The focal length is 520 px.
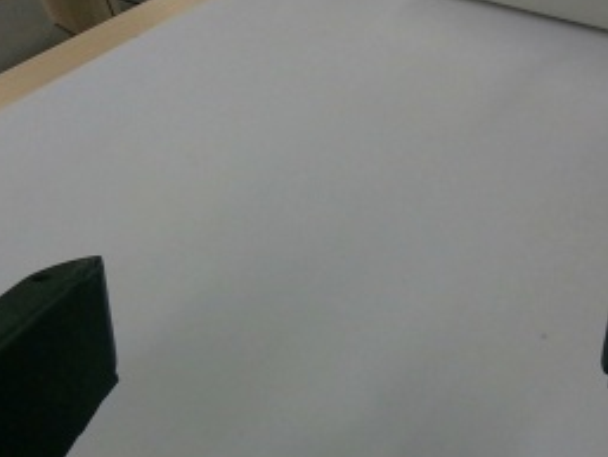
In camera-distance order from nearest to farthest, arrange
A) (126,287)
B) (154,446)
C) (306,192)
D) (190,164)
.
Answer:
(154,446) → (126,287) → (306,192) → (190,164)

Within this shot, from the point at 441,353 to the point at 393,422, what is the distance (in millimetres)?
34

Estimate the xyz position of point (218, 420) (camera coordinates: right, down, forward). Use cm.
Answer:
(-3.2, 7.1, 19.0)

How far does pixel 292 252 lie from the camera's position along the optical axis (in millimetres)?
241

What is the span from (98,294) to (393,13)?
36.0 centimetres

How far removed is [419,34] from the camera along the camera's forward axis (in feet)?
1.18

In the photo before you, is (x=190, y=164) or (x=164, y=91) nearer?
(x=190, y=164)

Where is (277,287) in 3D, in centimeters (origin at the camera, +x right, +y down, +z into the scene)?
(-1.1, 2.6, 22.8)

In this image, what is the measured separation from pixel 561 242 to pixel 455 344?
0.240 feet

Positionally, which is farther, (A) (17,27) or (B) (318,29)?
(A) (17,27)

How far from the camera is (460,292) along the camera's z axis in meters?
0.22

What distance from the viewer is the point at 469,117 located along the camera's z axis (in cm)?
29.3

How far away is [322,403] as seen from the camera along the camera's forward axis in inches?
7.47

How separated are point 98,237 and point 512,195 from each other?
20.7 cm

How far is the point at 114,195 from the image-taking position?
0.927 feet

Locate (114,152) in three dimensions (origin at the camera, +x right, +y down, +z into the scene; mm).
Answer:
(-112, -45, 309)

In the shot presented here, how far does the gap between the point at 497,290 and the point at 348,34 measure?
234 mm

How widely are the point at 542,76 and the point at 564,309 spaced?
170 millimetres

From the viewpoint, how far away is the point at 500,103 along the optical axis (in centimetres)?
29.8

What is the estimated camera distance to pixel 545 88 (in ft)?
0.99

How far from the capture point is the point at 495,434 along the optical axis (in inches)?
6.87

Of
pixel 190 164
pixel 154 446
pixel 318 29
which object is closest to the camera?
pixel 154 446

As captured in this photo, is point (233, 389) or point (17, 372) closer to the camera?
point (17, 372)
